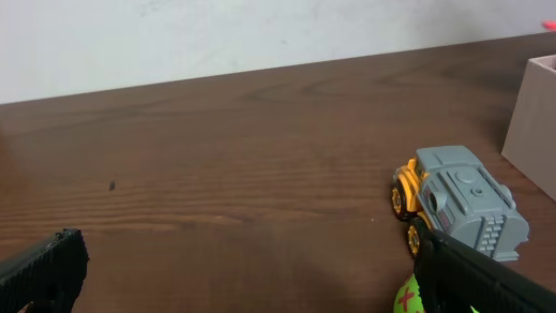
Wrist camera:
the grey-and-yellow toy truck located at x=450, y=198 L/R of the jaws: Right
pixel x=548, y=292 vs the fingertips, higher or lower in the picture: Lower
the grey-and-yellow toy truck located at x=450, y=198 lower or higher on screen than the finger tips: Higher
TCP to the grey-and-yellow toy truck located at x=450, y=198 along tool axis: 11.2 centimeters
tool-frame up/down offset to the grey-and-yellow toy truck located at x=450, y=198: 7.1 centimeters down
